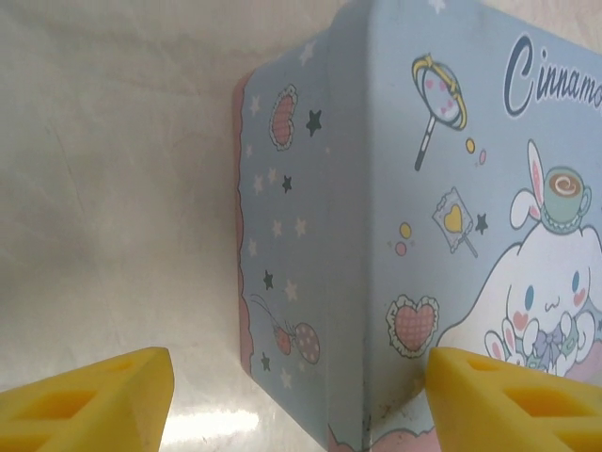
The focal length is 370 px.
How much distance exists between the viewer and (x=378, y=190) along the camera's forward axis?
77mm

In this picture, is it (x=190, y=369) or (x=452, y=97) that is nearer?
(x=452, y=97)

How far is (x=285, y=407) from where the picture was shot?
0.388ft

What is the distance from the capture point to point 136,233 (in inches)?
4.84

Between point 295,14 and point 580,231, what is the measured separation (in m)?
0.140

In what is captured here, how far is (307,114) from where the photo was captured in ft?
0.317

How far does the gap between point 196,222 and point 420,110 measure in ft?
0.281

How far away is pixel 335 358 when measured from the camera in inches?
3.36

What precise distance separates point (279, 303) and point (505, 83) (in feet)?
0.294

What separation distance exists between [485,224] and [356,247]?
45 millimetres

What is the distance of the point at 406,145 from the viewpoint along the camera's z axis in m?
0.081

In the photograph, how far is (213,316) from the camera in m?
0.141

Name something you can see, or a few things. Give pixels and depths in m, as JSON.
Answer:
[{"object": "tin", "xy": [376, 217], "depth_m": 0.078}]

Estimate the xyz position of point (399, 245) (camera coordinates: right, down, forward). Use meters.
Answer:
(0.023, 0.004, 0.081)

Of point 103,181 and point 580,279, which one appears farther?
point 580,279

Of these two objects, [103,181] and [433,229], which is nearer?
[433,229]

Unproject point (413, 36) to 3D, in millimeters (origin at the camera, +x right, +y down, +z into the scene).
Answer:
(26, -41, 79)

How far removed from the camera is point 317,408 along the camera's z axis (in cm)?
10.1
